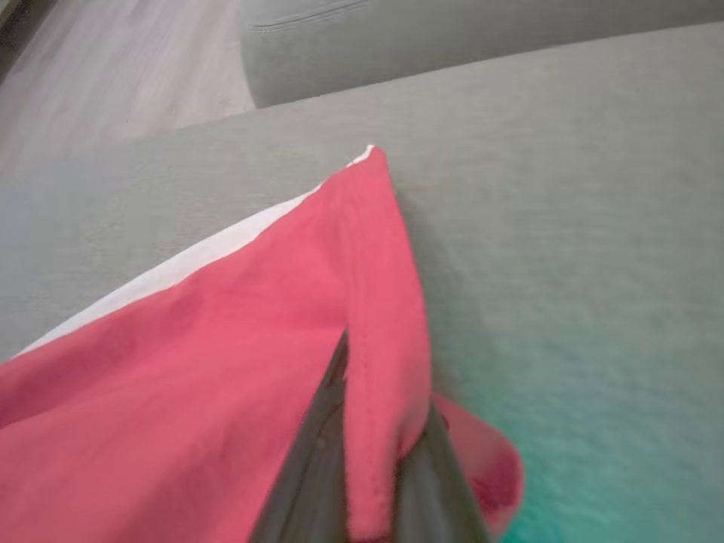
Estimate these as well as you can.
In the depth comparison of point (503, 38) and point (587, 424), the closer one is point (587, 424).
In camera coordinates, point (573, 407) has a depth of 10.1 cm.
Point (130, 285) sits 19.1 cm from the camera.
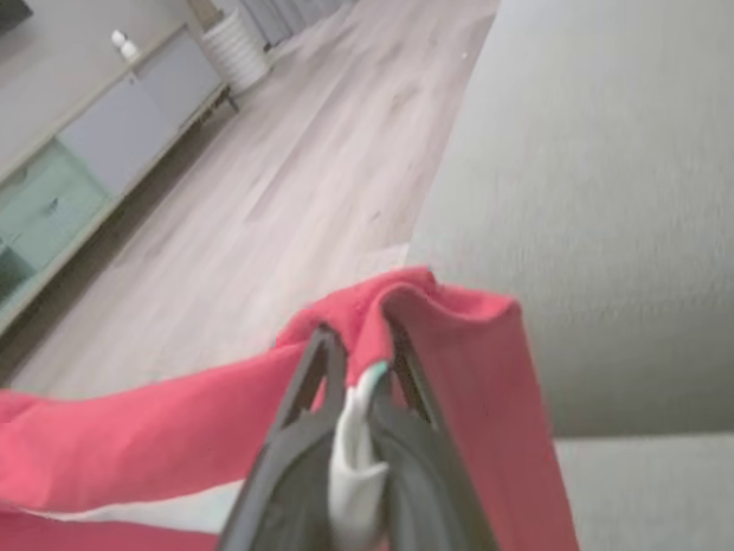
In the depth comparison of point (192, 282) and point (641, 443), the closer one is point (641, 443).
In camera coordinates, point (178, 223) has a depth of 222.1 cm.
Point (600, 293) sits 42.4 cm from the camera.
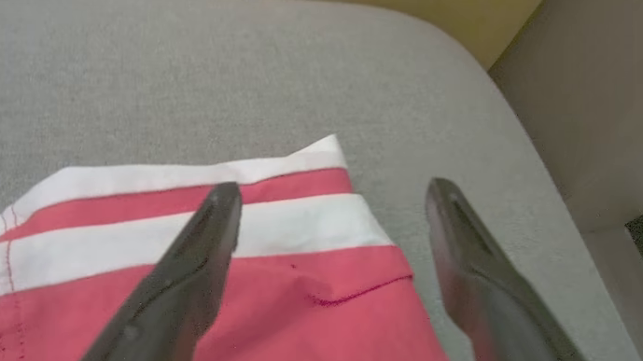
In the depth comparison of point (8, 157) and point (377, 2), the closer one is point (8, 157).
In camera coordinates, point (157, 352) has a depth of 7.0 cm.
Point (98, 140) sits 22.6 cm from the camera.
